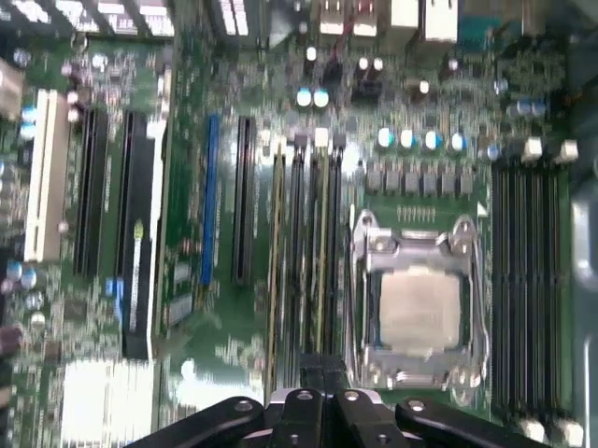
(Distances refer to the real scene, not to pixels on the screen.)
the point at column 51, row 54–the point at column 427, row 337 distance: 25.6 cm
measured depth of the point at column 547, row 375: 20.1 cm
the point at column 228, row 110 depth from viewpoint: 20.5 cm
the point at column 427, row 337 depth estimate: 19.5 cm
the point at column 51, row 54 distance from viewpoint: 20.2 cm
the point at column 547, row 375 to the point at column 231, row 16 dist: 25.2 cm
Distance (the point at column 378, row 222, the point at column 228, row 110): 10.4 cm
